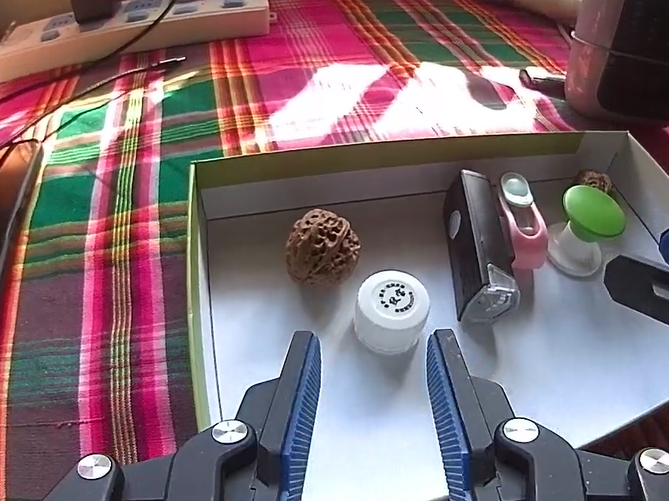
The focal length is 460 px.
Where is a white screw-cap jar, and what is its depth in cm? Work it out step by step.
Location: (392, 310)
Edges: (384, 355), (398, 271)
Span in pixels = sqrt((398 - 384)**2 + (355 - 271)**2) = 85 px
Actual span ~ 3.2 cm
Depth = focal length * actual span / span in pixels = 460 * 3.2 / 85 = 17.3 cm
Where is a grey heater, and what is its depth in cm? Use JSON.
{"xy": [637, 52], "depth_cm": 26.0}
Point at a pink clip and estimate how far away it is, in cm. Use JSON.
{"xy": [523, 221], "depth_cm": 20.2}
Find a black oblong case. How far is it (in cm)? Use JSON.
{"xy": [473, 244], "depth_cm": 17.8}
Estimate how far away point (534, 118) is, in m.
0.301
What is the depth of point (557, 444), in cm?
7.2
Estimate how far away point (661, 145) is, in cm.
30.8
